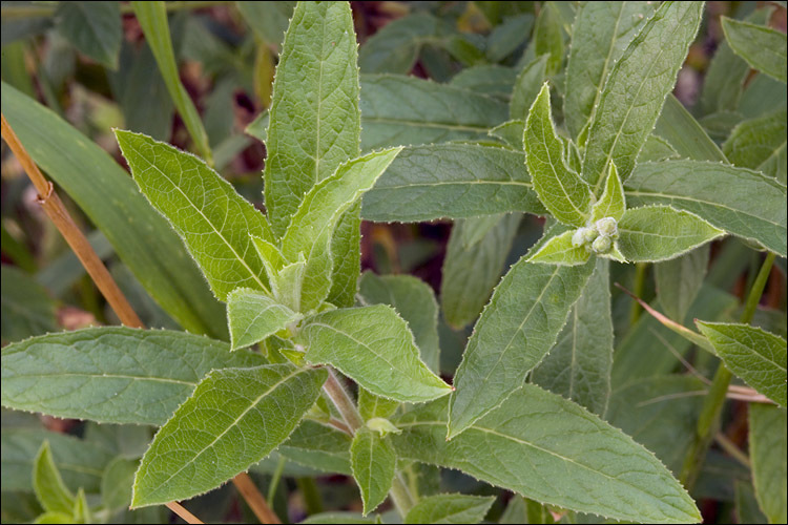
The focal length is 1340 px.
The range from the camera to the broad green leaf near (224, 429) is 33 cm.
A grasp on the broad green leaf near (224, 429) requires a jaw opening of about 2 cm.
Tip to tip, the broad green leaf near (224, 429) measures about 6 cm.
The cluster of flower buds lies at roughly 35 cm from the camera.
